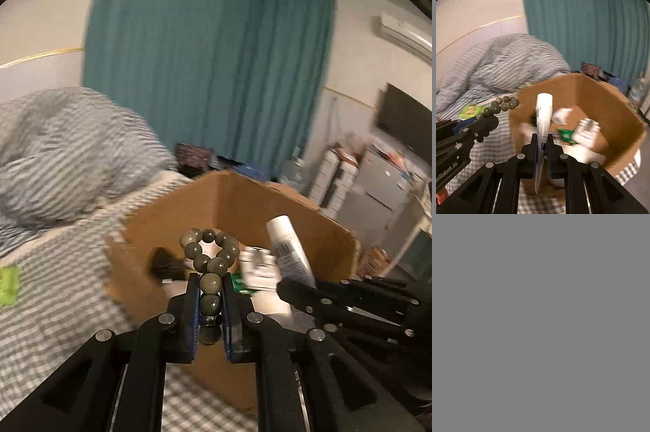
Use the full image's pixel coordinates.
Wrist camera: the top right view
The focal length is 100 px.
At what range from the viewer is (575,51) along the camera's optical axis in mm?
1508

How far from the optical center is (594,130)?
28.4 cm

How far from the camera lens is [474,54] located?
40.4cm

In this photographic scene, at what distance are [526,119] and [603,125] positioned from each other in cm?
26.5

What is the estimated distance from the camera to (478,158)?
11.63 inches

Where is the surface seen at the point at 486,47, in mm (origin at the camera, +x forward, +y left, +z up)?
(427, 309, 333)

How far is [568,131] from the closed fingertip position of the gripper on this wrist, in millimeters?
184

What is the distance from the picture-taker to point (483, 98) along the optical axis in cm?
57.1

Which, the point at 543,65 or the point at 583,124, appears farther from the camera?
the point at 543,65

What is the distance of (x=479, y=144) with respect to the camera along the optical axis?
0.343m

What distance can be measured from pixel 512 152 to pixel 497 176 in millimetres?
270

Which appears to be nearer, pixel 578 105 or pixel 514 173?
pixel 514 173

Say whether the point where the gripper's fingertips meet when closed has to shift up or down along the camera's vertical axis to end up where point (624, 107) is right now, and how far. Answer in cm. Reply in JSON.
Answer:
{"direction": "up", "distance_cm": 4.1}

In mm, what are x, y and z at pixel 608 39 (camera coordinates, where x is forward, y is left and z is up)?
(1380, -1324, 1374)

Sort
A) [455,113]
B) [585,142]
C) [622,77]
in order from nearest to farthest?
[585,142]
[455,113]
[622,77]

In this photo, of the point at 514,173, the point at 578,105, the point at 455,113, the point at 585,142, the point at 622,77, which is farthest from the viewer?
the point at 622,77

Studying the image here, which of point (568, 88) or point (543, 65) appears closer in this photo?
point (568, 88)

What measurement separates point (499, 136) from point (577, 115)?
0.316 metres

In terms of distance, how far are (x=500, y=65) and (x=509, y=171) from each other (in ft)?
1.663

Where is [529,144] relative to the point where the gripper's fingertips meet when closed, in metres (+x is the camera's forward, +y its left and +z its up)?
(-0.030, 0.013, 0.003)

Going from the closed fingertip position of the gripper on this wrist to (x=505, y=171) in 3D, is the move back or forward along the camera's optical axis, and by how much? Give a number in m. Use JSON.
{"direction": "back", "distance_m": 0.069}

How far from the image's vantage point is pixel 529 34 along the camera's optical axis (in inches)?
44.01

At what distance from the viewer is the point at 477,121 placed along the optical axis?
10.1 cm

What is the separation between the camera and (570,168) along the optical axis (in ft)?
0.213

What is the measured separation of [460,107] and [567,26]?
1.684 metres

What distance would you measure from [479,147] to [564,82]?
414 mm

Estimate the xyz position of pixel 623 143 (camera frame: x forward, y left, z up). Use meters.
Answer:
(0.196, -0.219, -0.096)
